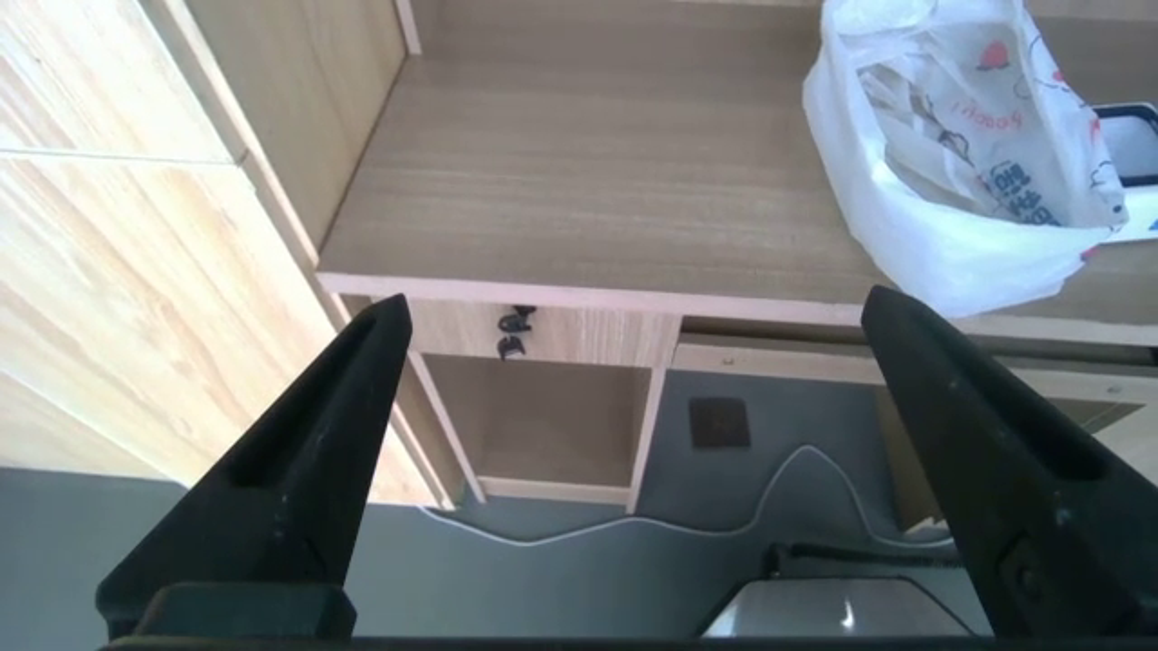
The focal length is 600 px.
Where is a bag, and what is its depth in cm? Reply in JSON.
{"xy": [970, 170], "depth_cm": 52.4}
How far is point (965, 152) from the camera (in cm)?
53.3
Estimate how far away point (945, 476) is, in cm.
10.2
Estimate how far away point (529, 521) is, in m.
1.002
